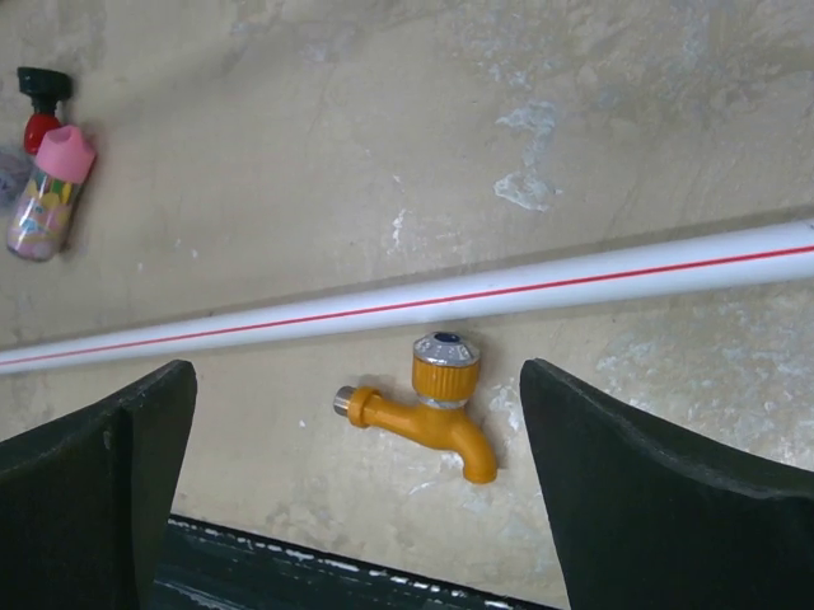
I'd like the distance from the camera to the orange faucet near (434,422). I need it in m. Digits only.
0.321
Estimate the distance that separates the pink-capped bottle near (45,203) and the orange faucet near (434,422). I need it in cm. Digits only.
40.3
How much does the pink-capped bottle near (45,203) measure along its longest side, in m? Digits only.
0.132
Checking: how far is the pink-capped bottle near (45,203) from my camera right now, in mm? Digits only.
492
